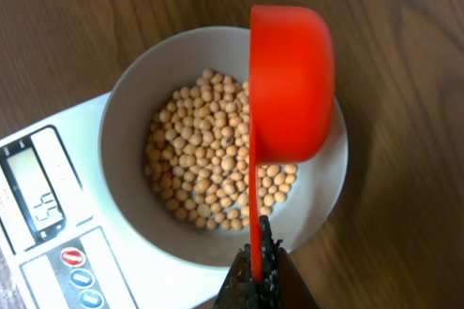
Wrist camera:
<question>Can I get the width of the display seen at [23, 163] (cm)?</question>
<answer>1.8 centimetres</answer>
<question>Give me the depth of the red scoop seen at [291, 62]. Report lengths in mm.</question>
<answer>98 millimetres</answer>
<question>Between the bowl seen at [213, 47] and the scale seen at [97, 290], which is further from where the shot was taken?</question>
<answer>the scale</answer>
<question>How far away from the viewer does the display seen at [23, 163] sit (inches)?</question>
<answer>7.6 inches</answer>
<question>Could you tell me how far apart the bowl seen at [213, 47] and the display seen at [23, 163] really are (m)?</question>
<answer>0.144 metres</answer>
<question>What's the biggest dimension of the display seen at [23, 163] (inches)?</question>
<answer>2.0 inches</answer>
